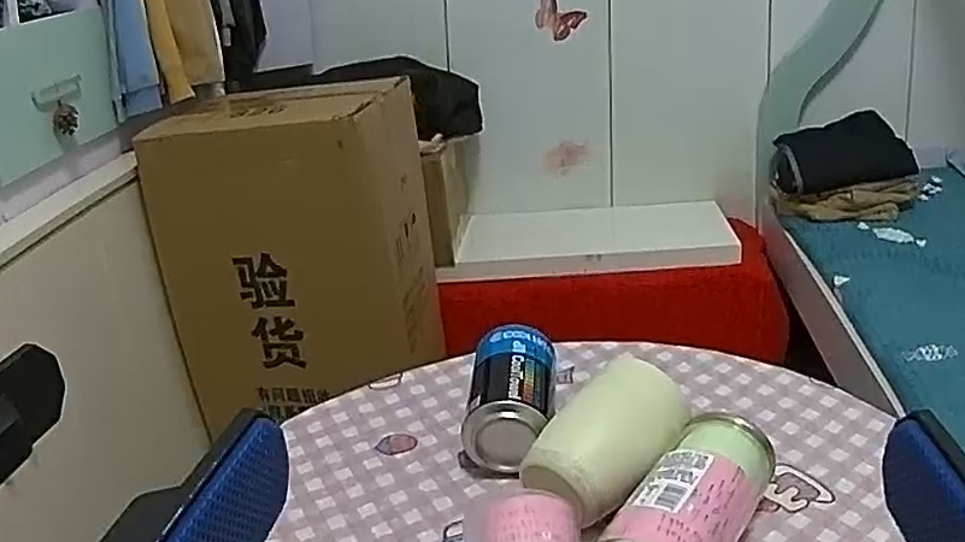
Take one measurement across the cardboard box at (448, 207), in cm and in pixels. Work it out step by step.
Physical size: about 28.2 cm
Endpoints: (448, 139), (448, 266)
Size in the image = 266 - 139 = 127 px
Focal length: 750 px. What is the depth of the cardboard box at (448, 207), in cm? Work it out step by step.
Depth = focal length * physical size / size in the image = 750 * 28.2 / 127 = 166.5 cm
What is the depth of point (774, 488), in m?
0.470
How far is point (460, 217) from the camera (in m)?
1.759
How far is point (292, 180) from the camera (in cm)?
110.4
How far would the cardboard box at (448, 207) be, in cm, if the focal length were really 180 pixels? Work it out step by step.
Depth = focal length * physical size / size in the image = 180 * 28.2 / 127 = 40.0 cm
